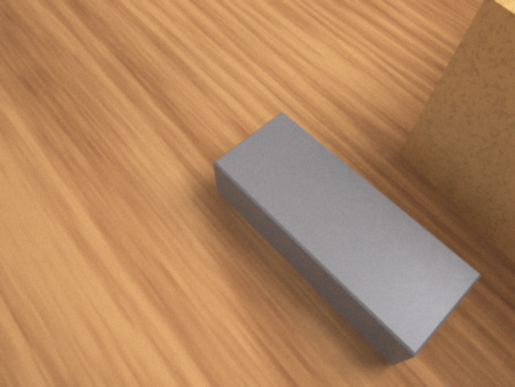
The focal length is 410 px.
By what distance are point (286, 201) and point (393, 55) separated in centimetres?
18.5

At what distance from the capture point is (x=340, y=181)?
229mm

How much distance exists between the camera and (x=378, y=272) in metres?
0.204

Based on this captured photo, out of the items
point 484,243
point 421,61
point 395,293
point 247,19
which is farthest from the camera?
point 247,19

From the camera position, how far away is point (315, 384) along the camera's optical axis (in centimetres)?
21.2

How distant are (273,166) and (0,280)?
0.561ft

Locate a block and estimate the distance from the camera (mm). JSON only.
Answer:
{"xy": [344, 237], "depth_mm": 213}

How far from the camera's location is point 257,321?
227mm

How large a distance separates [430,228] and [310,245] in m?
0.093

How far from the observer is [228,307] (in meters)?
0.231

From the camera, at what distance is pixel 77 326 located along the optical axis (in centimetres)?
22.4

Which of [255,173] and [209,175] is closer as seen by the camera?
[255,173]

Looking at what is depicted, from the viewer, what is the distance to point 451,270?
20.5 cm

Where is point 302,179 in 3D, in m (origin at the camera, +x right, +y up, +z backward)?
(0.025, 0.008, -0.229)

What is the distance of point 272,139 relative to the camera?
0.795 feet

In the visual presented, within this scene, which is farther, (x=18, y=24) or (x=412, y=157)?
(x=18, y=24)

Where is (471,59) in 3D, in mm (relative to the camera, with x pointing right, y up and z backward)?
(105, 66, -201)

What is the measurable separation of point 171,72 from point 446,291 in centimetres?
24.4
